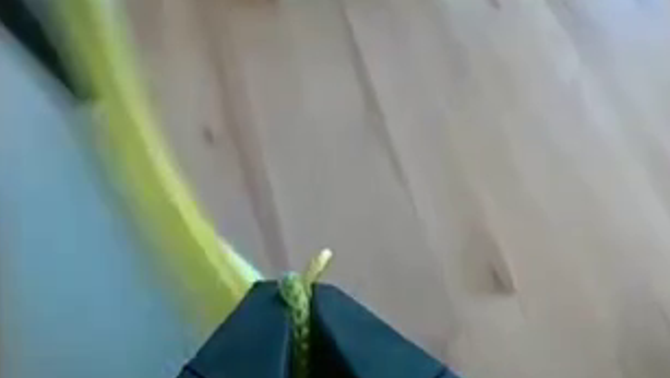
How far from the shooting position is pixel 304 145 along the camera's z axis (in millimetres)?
439

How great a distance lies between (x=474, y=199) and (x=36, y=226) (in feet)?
0.862

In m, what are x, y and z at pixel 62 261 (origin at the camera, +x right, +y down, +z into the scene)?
(-0.140, 0.037, 0.345)

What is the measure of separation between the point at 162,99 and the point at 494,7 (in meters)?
0.285

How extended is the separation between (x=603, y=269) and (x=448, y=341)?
0.123 m

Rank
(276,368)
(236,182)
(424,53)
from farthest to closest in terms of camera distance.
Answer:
1. (424,53)
2. (236,182)
3. (276,368)

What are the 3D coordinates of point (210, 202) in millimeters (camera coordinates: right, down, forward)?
(-71, 7, 395)

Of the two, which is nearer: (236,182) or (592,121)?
(236,182)

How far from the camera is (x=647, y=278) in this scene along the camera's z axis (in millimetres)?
459

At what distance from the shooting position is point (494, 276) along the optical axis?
425 mm

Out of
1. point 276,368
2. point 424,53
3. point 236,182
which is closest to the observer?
point 276,368

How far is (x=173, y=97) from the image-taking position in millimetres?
429

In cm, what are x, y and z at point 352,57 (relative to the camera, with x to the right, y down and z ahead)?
(1.0, -9.0, 49.5)

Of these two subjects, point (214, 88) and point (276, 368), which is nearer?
point (276, 368)

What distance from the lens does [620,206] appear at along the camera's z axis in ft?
1.602

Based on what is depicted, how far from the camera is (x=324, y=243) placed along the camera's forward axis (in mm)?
402

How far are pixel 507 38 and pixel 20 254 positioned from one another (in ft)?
1.276

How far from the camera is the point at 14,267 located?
336 millimetres

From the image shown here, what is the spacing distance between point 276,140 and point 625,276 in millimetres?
227

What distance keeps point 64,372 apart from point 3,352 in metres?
0.030

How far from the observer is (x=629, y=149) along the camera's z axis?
52.3 cm

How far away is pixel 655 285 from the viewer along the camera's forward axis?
459mm

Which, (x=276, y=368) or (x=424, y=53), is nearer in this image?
(x=276, y=368)
